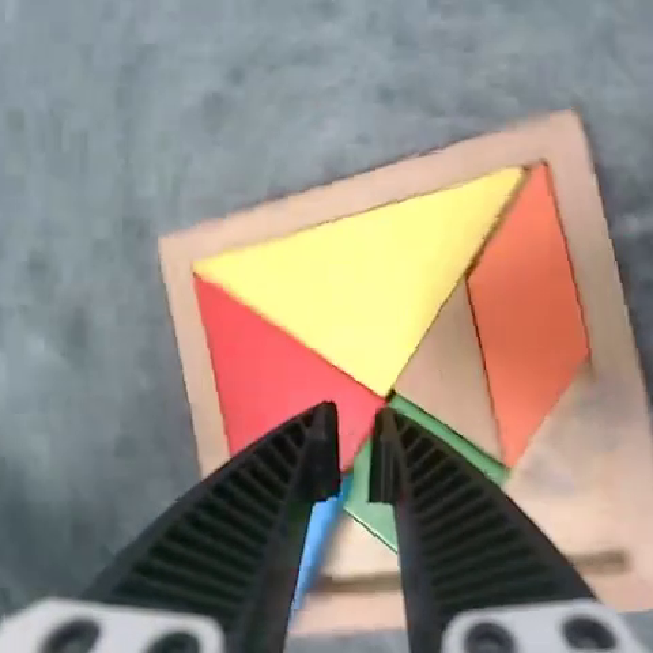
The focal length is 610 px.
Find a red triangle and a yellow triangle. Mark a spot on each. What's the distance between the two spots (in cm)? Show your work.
Red triangle: at (271, 377), depth: about 17.2 cm
Yellow triangle: at (358, 285), depth: about 16.5 cm
Difference in the image plane: about 3.5 cm
Depth difference = 17.2 - 16.5 = 0.7 cm
Total distance = sqrt(difference in the image plane^2 + depth difference^2) = sqrt(3.5^2 + 0.7^2) = 3.6 cm
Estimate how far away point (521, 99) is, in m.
0.161
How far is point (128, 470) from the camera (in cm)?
19.1
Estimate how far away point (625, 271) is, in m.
0.155
